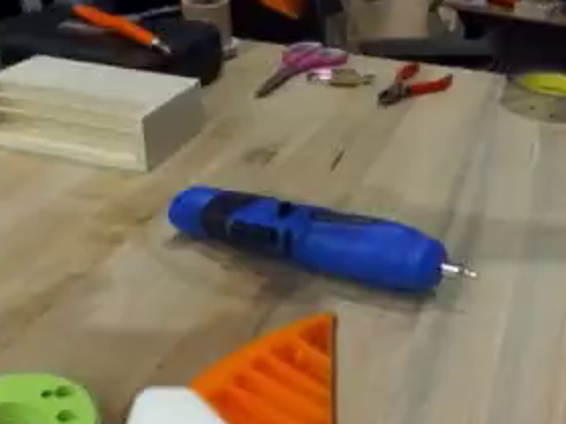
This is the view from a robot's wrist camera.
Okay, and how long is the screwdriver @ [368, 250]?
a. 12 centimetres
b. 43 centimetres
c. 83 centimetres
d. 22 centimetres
d.
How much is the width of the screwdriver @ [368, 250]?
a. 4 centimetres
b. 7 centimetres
a.
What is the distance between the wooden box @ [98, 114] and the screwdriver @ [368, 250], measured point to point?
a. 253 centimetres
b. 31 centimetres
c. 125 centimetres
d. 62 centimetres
b.
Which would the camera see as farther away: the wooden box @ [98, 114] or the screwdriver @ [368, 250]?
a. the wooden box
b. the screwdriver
a.
